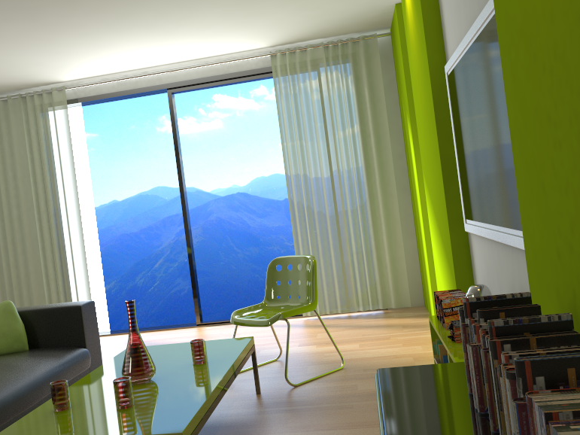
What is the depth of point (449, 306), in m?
3.495
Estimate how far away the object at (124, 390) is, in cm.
284.2
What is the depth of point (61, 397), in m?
2.897
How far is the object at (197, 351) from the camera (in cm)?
351.1
